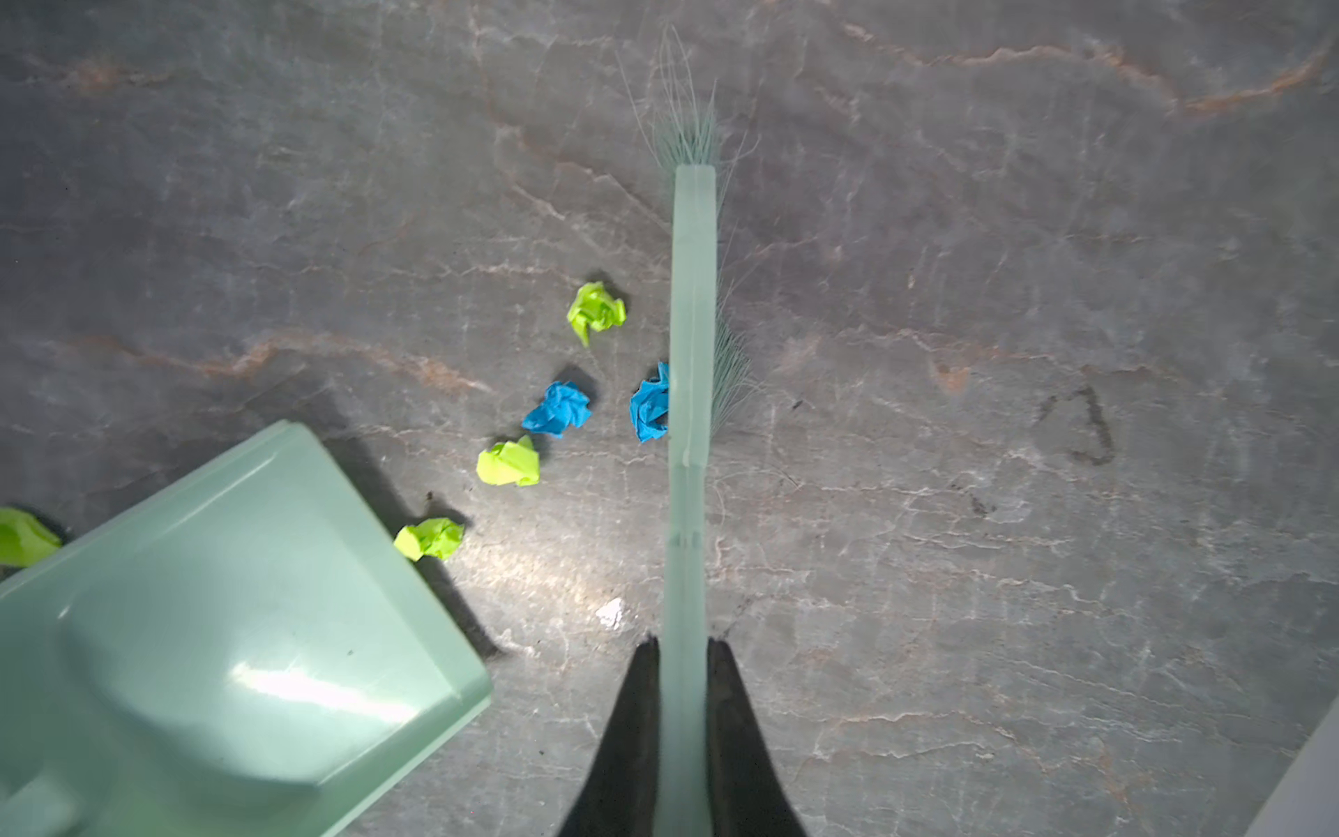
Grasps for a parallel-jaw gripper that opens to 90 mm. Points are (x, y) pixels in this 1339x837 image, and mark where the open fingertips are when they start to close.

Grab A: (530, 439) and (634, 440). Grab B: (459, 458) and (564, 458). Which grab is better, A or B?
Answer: B

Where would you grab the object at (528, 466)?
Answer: [[483, 418], [547, 503]]

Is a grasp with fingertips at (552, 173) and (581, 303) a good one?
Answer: No

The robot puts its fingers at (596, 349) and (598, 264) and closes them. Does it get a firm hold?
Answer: Yes

